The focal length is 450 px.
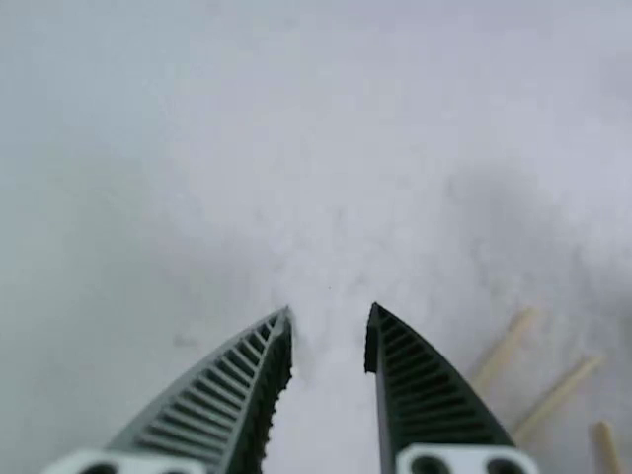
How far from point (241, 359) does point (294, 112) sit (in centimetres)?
15.9

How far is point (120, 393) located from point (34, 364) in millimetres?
43

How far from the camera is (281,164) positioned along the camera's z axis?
0.739 feet

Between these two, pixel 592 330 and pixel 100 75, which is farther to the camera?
pixel 100 75

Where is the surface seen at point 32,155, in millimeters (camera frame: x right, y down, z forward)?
(-141, -40, 232)

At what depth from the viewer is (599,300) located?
0.657ft

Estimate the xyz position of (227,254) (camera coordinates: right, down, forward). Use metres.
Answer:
(-0.038, 0.010, 0.213)

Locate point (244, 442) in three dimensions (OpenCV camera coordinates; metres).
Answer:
(-0.012, 0.039, 0.084)

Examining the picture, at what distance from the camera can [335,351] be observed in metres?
0.20

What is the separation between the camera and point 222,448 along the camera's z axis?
0.08 metres

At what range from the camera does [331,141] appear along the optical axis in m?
0.23

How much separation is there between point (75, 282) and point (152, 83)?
0.364 ft

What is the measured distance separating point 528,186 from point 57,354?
0.23m

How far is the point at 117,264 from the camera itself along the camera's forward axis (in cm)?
21.4

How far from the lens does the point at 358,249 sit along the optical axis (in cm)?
21.2

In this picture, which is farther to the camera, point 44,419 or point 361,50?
point 361,50

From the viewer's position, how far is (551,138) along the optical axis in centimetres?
22.3

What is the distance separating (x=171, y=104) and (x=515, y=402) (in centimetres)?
21.7

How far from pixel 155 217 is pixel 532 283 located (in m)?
0.18

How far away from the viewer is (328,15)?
251 mm

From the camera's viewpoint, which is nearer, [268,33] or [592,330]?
[592,330]
